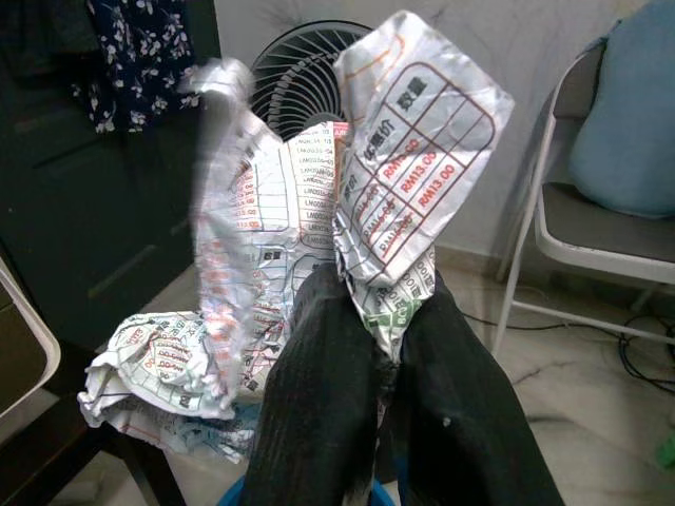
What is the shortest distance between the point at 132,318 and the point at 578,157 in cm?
103.9

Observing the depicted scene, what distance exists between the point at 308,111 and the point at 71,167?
2.201 ft

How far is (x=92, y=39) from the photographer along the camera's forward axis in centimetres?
79.4

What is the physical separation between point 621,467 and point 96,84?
1.315 meters

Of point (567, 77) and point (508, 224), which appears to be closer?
point (567, 77)

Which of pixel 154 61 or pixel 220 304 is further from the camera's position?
pixel 154 61

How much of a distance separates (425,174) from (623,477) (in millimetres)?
1049

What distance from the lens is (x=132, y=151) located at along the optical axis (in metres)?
1.057

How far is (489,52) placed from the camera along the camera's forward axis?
1.035m

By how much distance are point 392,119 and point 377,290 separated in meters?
0.025

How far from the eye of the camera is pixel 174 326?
0.346ft

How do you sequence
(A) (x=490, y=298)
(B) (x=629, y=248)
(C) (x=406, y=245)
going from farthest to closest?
(A) (x=490, y=298)
(B) (x=629, y=248)
(C) (x=406, y=245)

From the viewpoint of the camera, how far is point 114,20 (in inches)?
32.70

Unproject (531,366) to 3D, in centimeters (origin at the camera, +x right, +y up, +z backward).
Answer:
(46.5, -27.6, -101.9)

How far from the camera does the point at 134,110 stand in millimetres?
898

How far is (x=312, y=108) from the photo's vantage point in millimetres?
519

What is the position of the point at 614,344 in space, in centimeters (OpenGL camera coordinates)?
(69.9, -23.5, -107.2)

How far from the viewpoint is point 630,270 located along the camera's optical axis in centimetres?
79.4

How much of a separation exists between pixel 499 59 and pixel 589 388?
31.40 inches

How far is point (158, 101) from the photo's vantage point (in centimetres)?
103.8

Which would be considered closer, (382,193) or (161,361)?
(382,193)

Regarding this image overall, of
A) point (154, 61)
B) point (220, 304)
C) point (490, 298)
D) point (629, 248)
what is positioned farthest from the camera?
point (490, 298)

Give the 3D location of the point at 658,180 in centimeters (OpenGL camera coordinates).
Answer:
(66.8, 14.4, -88.3)
